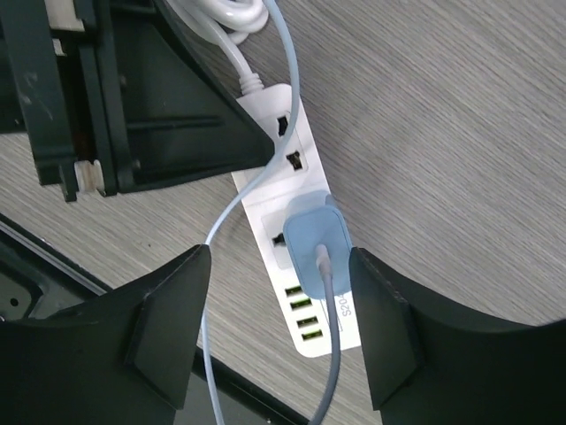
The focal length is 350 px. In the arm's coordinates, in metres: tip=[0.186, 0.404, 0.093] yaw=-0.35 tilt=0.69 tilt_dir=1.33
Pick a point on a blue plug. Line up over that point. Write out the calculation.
Blue plug: pixel (315, 223)
Spot straight below the gripper: (286, 229)
Gap right in the picture ≈ 0.015 m
Gap up in the picture ≈ 0.013 m
Picture right, in the arm's axes = (cos(yaw), sin(yaw)) = (cos(-0.35), sin(-0.35)) = (0.939, -0.343)
Picture up, in the arm's axes = (-sin(yaw), cos(yaw)) = (0.343, 0.939)
Move = gap right · picture right + gap up · picture up = 0.015 · (0.939, -0.343) + 0.013 · (0.343, 0.939) = (0.019, 0.007) m
New position = tip + move = (0.186, 0.404) + (0.019, 0.007) = (0.205, 0.411) m
Length of the move = √(0.019² + 0.007²) = 0.02025 m
Lined up to begin with (within 0.02 m)? 0.02025 ≥ 0.02, so no
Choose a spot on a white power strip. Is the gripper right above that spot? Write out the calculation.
White power strip: pixel (299, 176)
Spot straight below the gripper: (286, 229)
Gap right in the picture ≈ 0.006 m
Gap up in the picture ≈ 0.030 m
Picture right, in the arm's axes = (cos(yaw), sin(yaw)) = (cos(-0.35), sin(-0.35)) = (0.939, -0.343)
Picture up, in the arm's axes = (-sin(yaw), cos(yaw)) = (0.343, 0.939)
Move = gap right · picture right + gap up · picture up = 0.006 · (0.939, -0.343) + 0.030 · (0.343, 0.939) = (0.016, 0.026) m
New position = tip + move = (0.186, 0.404) + (0.016, 0.026) = (0.202, 0.430) m
Length of the move = √(0.016² + 0.026²) = 0.031 m
Lined up (within 0.02 m)? 0.031 ≥ 0.02, so no
